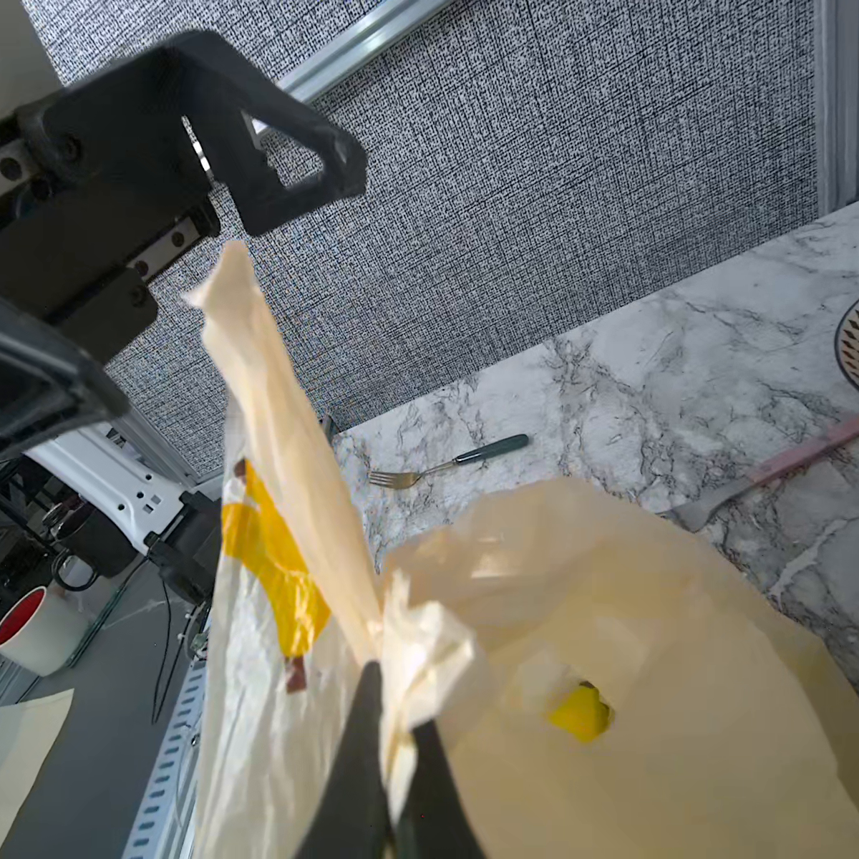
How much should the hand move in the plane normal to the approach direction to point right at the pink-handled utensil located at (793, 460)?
Right 30.6 cm and down 10.4 cm
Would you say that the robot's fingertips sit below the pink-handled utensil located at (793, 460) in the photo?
Yes
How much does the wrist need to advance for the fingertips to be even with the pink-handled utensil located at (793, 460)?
25.6 cm
